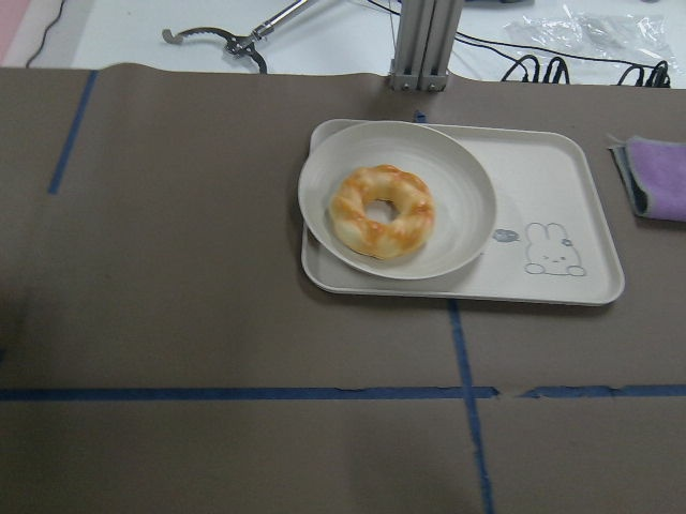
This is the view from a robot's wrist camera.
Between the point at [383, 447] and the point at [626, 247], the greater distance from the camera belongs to the point at [626, 247].
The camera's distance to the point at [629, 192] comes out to 545mm.
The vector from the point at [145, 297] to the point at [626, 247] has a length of 473mm.
